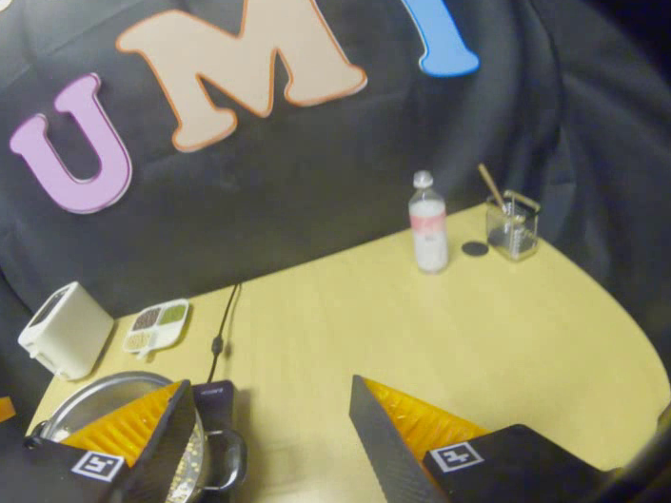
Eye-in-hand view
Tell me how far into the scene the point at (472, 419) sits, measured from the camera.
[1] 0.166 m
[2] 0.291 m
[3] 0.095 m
[2]
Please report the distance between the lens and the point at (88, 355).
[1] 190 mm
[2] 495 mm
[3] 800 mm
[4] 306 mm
[2]
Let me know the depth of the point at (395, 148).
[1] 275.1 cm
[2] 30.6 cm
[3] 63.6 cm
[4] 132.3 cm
[3]
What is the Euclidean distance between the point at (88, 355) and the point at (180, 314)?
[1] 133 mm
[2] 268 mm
[2]
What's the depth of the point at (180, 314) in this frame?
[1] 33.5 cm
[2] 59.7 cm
[2]
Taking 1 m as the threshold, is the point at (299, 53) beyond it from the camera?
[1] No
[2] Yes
[1]
